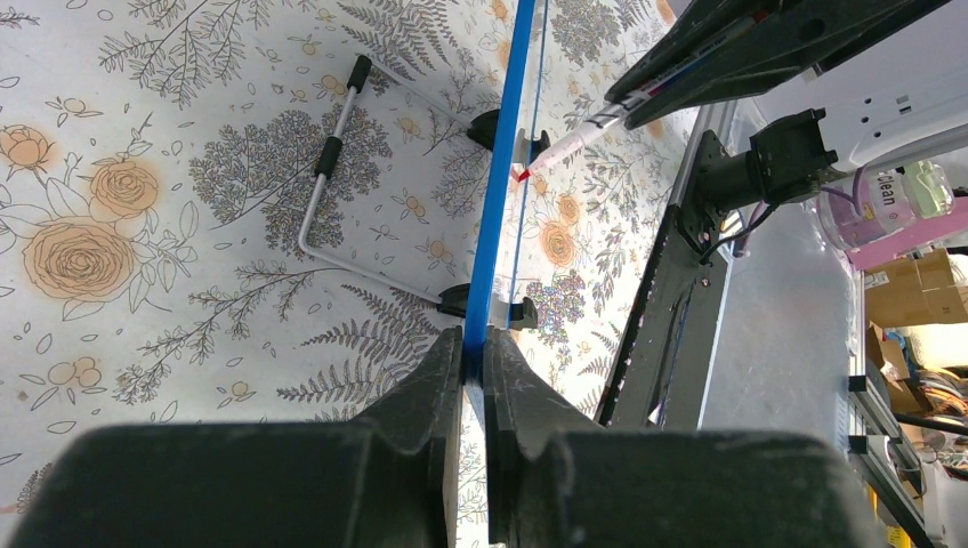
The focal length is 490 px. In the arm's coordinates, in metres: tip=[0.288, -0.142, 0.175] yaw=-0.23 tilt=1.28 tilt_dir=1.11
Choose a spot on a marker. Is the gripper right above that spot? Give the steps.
Marker: at (606, 119)
Spot straight below the gripper: (307, 388)
Error right in the image ~ 0.073 m
Error up in the image ~ 0.114 m
Image right, in the arm's axes = (cos(yaw), sin(yaw)) = (cos(-0.23), sin(-0.23)) = (0.974, -0.228)
Image up, in the arm's axes = (-sin(yaw), cos(yaw)) = (0.228, 0.974)
Move = error right * image right + error up * image up = 0.073 * (0.974, -0.228) + 0.114 * (0.228, 0.974) = (0.097, 0.094) m
Goal = tip + move = (0.288, -0.142) + (0.097, 0.094) = (0.385, -0.048) m
Distance to move = sqrt(0.097**2 + 0.094**2) = 0.135 m
Lined up (within 0.02 m)? 0.135 >= 0.02, so no
